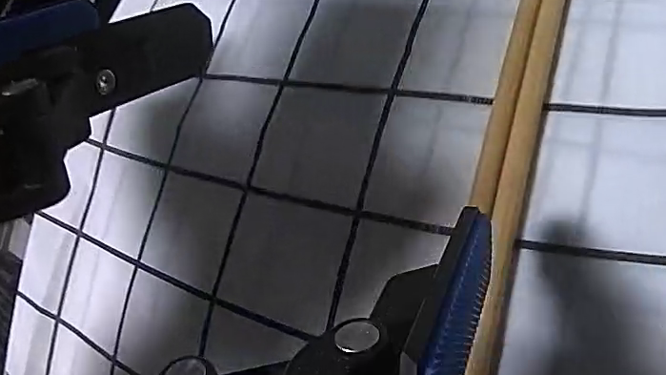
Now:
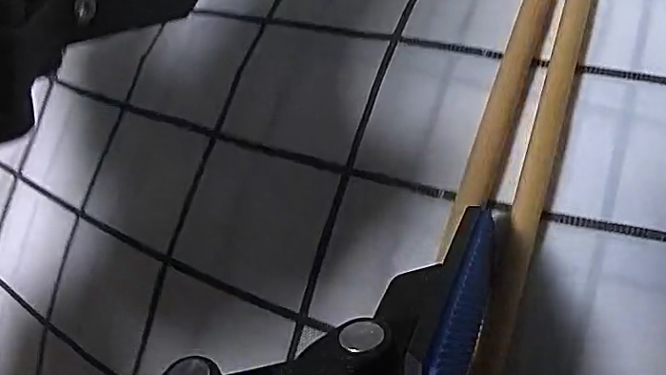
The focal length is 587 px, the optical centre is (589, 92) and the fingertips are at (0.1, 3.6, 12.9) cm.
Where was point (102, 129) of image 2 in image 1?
[151, 188]
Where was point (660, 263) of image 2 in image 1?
[633, 283]
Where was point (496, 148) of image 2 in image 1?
[489, 183]
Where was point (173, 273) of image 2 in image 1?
[219, 310]
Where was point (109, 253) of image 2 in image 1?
[163, 296]
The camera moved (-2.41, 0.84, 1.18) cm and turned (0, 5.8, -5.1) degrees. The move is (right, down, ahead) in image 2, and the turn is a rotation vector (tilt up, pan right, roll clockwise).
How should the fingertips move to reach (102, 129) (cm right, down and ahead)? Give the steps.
Match in image 1: (151, 188)
Lens distortion: too large to triangulate
Depth ~ 14.4 cm
Right of the camera ~ -16.1 cm
Down from the camera ~ 1.2 cm
From the fingertips = (right, down, depth) - fingertips = (-16.1, 1.2, 14.4) - (0.1, 3.6, 12.9) = (-16.2, -2.4, 1.5) cm
Between the fingers? no
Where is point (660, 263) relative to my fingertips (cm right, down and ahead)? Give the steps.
Match in image 1: (633, 283)
Lens distortion: small
Corrected for the turn = (633, 283) rotated by (0, -5.8, 5.1) degrees = (556, 283)
Parallax in x = 556 - 660 = -104 px
Pixels from centre = 556 - 589 = -33 px
Depth = (focal length * move right - pixels from centre * move ahead) / parallax = (587 * (-2.41) - (-33) * 1.18) / (-104) = (-1414.67 - (-38.94)) / (-104) = -1375.73 / (-104) = 13.2 cm
Right of the camera ~ 1.7 cm
Down from the camera ~ 4.0 cm
From the fingertips = (right, down, depth) - fingertips = (1.7, 4.0, 13.2) - (0.1, 3.6, 12.9) = (1.6, 0.4, 0.3) cm
Between the fingers? yes
